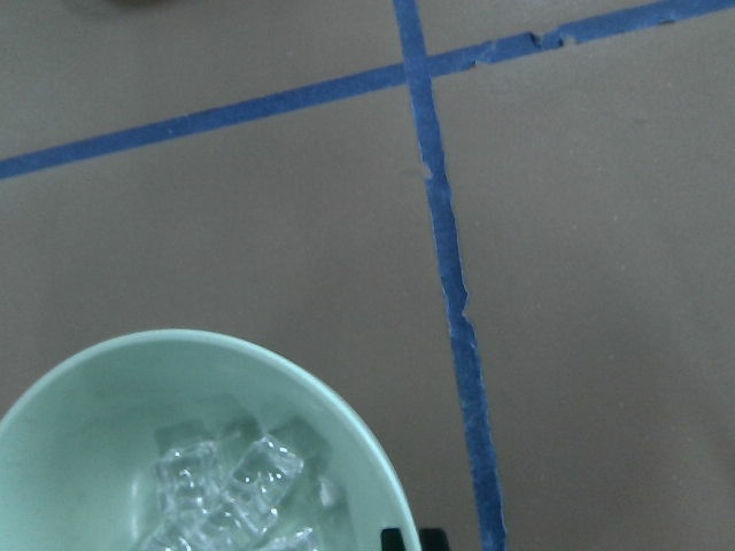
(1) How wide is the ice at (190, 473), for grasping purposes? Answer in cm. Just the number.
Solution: 2.4
